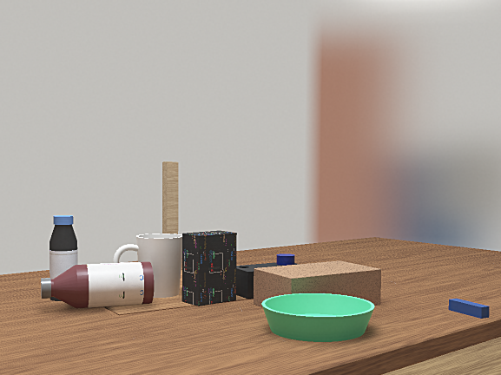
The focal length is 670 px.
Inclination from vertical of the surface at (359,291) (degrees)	0
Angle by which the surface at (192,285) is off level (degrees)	90
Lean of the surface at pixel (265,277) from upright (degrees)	1
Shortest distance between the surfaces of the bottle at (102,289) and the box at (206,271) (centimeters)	4.9
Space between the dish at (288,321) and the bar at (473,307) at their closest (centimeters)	17.3
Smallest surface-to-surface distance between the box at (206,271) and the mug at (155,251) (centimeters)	3.7
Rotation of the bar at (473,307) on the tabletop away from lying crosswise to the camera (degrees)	61
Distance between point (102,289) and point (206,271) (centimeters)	15.7
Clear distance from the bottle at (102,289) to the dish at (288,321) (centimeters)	19.3
